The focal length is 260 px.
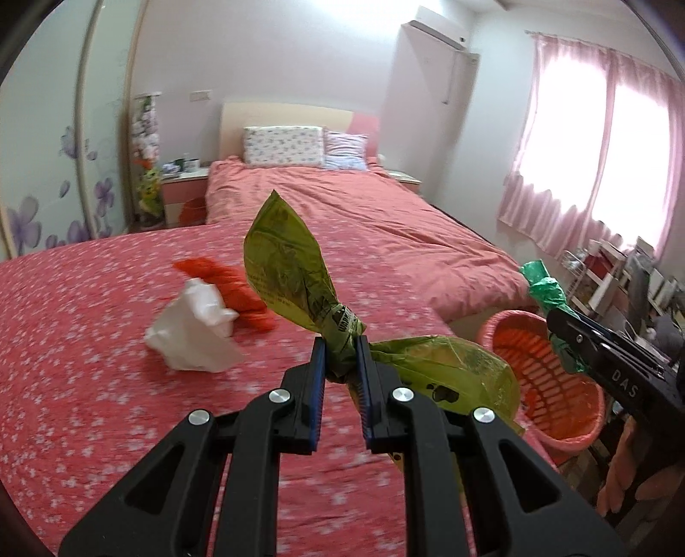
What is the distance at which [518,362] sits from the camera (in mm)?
431

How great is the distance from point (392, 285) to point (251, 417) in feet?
1.121

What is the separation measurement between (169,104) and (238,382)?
95.22 inches

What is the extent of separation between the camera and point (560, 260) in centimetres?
164.6

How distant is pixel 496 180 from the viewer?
2.341 metres

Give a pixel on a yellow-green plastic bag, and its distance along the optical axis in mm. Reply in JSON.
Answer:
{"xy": [283, 266], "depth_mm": 127}

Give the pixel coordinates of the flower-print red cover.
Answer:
[86, 343]

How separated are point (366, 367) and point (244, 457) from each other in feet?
0.177

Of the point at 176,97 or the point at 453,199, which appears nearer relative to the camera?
the point at 176,97

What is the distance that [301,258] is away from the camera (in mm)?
126

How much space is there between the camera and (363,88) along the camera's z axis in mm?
2075

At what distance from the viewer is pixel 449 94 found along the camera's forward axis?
2377mm

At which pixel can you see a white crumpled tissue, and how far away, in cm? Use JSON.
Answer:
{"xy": [193, 330], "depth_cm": 19.8}

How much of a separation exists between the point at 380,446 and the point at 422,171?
329.5cm

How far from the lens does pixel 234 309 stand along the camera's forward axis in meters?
0.260

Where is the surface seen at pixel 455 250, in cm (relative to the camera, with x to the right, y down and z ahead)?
(53.6, -13.6, 116.1)

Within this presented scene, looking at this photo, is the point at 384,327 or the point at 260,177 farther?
the point at 260,177

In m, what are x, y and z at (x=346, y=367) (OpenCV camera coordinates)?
(0.002, 0.038, 0.112)

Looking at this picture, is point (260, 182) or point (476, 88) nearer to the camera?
point (260, 182)

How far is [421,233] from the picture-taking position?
4.148 feet

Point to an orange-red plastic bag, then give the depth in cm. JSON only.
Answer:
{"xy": [240, 291], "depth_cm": 26.1}
